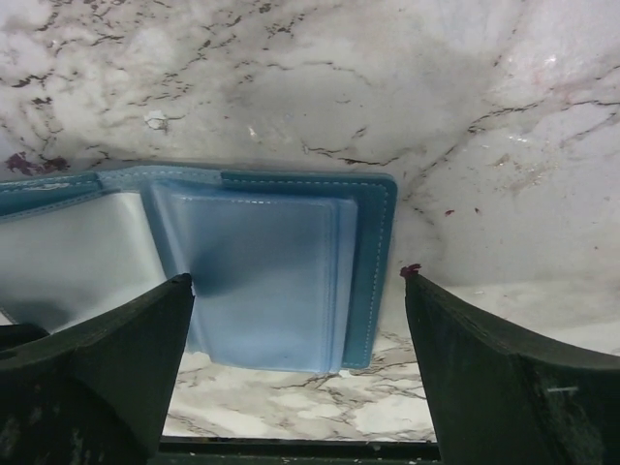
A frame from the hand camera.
From this vantage point, how far off is the surface at (564, 93)? -> 103 mm
From this vantage point, how far off is the surface at (48, 87)? -> 119 mm
From this vantage point, how far off is the surface at (246, 362)? -> 178 mm
From this vantage point, how far off is the surface at (82, 207)? -> 132 mm
From this vantage point, how far off is the surface at (534, 167)? -> 116 mm
